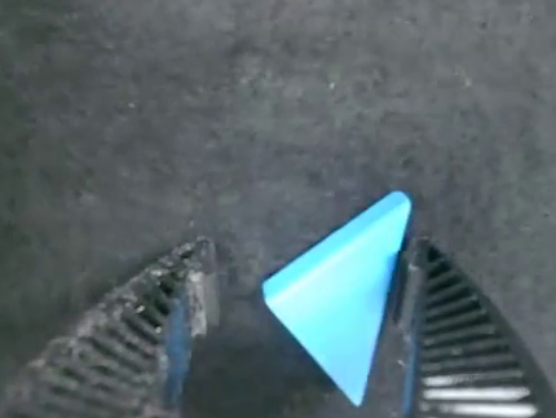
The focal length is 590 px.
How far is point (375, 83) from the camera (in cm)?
11.4
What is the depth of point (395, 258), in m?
0.124
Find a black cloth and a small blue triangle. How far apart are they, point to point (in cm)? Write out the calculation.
Black cloth: at (471, 35), depth ≈ 11.3 cm
Small blue triangle: at (340, 293), depth ≈ 12.5 cm
Difference across the image ≈ 5.7 cm
Depth difference = 12.5 - 11.3 = 1.2 cm
Distance = √(difference across the image² + depth difference²) = √(5.7² + 1.2²) = 5.8 cm
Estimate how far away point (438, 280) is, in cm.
10.9
